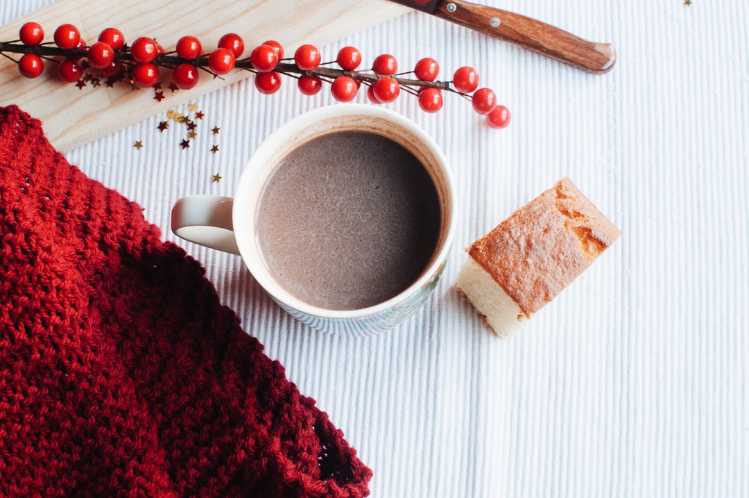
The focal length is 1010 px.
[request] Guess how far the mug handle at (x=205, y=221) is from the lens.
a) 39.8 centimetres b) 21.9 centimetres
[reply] a
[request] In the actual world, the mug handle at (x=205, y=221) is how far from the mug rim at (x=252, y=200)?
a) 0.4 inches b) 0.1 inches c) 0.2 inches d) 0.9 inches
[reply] d
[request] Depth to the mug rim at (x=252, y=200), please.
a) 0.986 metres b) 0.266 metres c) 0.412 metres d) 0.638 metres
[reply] c
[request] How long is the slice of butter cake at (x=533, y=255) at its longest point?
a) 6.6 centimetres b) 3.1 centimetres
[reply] a
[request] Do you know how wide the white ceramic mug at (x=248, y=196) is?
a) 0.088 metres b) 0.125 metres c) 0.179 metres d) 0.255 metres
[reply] a
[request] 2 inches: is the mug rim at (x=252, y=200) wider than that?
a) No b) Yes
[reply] b
